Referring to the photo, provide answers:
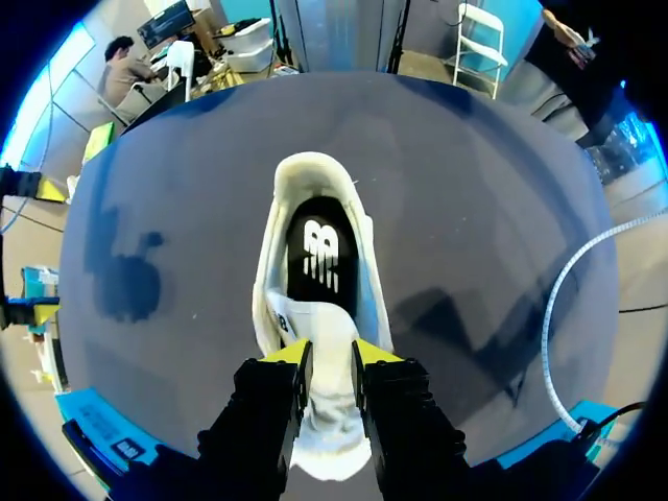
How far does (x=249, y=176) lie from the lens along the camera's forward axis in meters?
0.250

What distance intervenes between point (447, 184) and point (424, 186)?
3.3cm

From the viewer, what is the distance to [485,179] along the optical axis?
0.773 ft

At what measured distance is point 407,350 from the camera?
0.203 m

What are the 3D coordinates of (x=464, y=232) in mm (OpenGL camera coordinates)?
(155, 27, -224)

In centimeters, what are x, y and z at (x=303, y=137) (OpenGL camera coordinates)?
(-3.8, 15.4, -25.7)

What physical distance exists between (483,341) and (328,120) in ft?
1.126

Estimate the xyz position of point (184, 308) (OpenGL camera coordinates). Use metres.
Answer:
(-0.183, -0.065, -0.223)

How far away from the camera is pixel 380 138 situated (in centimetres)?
25.1

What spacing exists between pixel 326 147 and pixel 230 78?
2.029 metres

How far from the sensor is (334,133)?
0.839 feet

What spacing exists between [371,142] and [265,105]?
0.178 metres

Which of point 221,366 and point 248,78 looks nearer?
point 221,366

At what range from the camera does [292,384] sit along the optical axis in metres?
0.076

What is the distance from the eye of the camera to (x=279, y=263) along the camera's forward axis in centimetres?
13.7

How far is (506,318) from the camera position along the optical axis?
7.91 inches

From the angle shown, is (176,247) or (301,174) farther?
(176,247)

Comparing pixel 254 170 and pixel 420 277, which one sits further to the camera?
pixel 254 170

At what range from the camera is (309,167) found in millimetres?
109

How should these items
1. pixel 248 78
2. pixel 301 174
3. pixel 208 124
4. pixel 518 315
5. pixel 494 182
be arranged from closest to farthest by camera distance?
pixel 301 174 → pixel 518 315 → pixel 494 182 → pixel 208 124 → pixel 248 78

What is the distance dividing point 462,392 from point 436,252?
0.566 feet

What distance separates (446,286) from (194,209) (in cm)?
32.0

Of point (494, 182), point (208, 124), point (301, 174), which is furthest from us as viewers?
point (208, 124)
